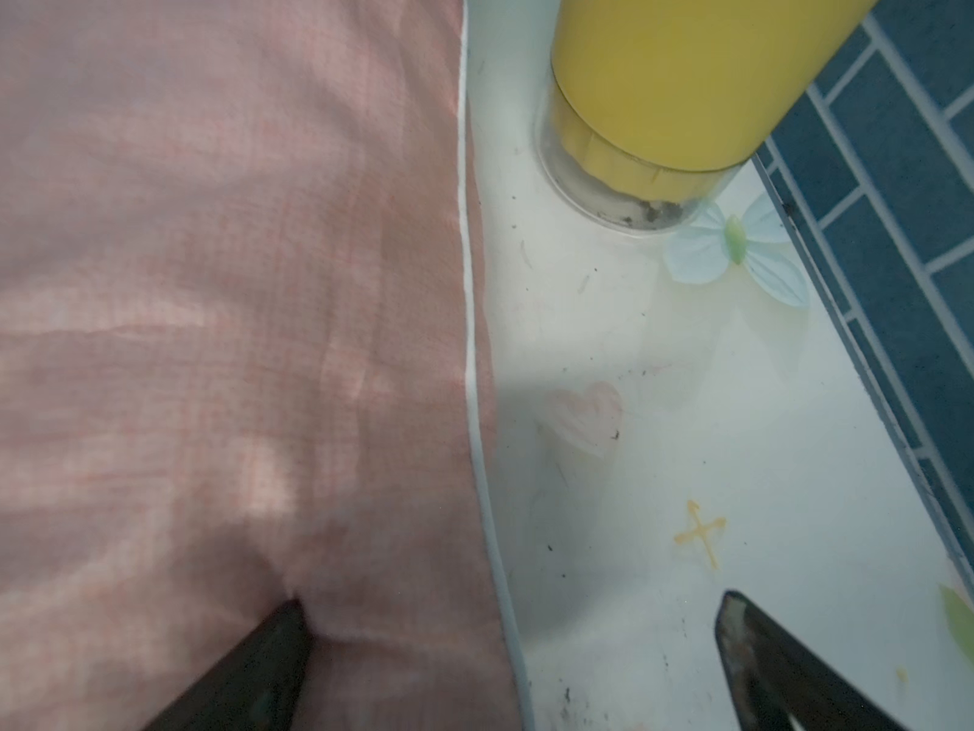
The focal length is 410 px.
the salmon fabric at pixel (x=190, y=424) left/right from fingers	6.2 cm to the left
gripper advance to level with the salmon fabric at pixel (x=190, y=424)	0.6 cm
